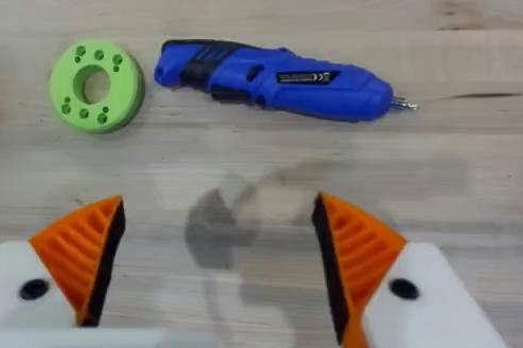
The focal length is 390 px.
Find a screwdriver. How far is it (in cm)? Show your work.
Position in the image: (269, 78)
Edges: (159, 60), (407, 99)
Size in the image = √((407 − 159)² + (99 − 60)²) = 251 px
Real size ≈ 22.2 cm
Depth = focal length × real size ÷ size in the image = 390 × 22.2 ÷ 251 = 34.5 cm
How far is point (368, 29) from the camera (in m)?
0.35
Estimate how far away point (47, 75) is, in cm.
39.3
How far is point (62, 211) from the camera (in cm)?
38.9
